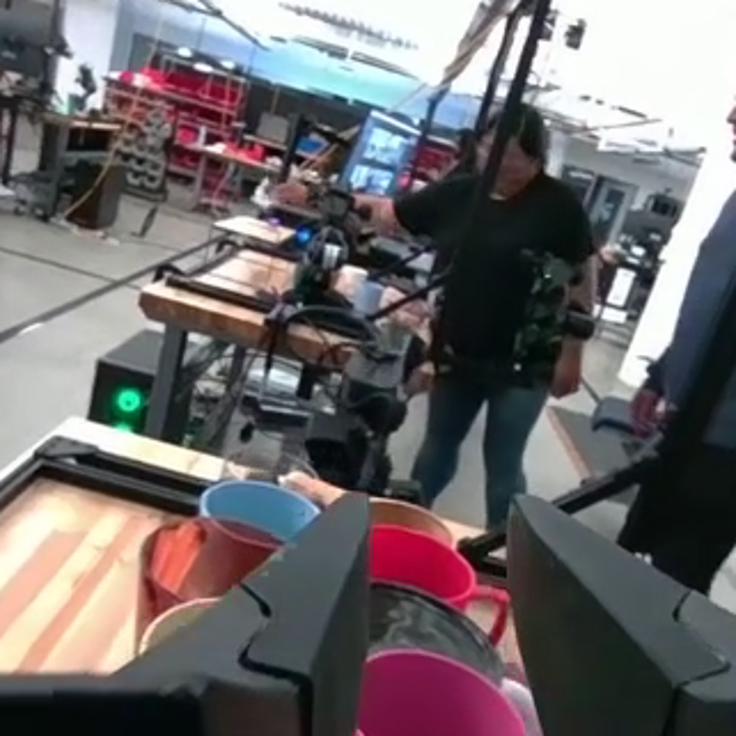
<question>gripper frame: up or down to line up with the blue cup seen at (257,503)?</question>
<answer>down</answer>
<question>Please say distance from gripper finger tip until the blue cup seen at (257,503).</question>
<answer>15.1 inches</answer>
